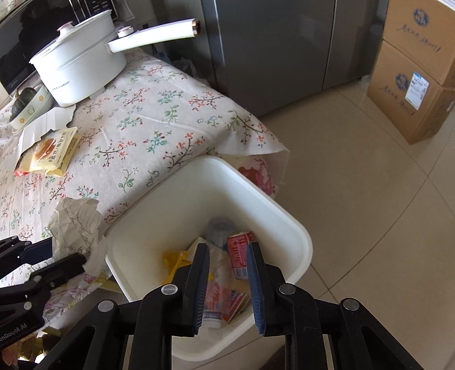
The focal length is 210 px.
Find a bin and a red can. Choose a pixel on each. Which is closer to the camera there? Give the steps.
Bin: at (185, 196), depth ~ 34.2 cm
Red can: at (240, 250), depth ~ 37.6 cm
Compare the depths: 34.2 < 37.6
Closer: bin
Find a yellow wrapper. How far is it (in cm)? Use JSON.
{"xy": [173, 260], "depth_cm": 40.4}
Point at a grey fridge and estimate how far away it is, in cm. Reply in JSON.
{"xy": [284, 51], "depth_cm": 48.2}
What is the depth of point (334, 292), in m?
0.419
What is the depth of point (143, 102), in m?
0.330
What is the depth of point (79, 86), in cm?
33.8
